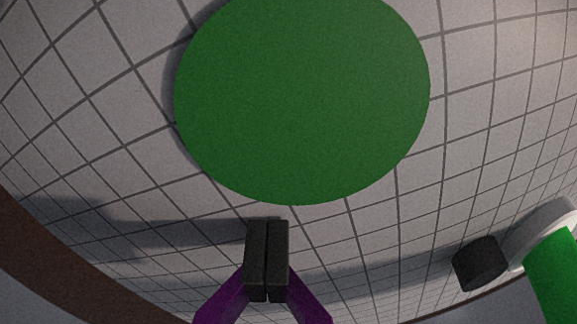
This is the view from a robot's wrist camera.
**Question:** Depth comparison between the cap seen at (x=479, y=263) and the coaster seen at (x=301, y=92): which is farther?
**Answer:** the cap

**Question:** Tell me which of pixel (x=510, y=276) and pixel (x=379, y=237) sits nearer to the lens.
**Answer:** pixel (x=379, y=237)

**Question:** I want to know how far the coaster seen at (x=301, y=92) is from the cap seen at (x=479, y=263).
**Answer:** approximately 179 millimetres

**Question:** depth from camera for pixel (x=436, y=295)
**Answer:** approximately 247 millimetres

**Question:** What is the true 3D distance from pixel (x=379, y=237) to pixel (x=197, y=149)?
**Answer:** approximately 111 millimetres

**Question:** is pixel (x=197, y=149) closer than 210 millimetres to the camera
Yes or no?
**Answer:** yes

